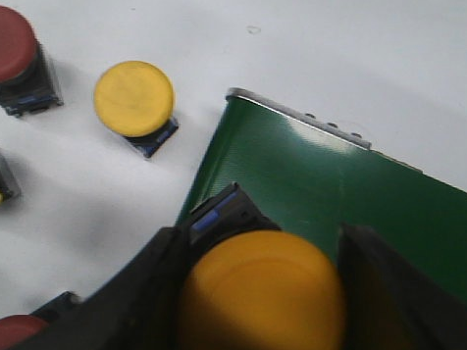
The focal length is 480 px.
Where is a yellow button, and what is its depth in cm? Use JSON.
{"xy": [261, 313], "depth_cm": 10.3}
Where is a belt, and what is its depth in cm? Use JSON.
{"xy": [419, 228], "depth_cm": 25.3}
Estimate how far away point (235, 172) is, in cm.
24.2
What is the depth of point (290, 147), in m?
0.248
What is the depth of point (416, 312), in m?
0.081
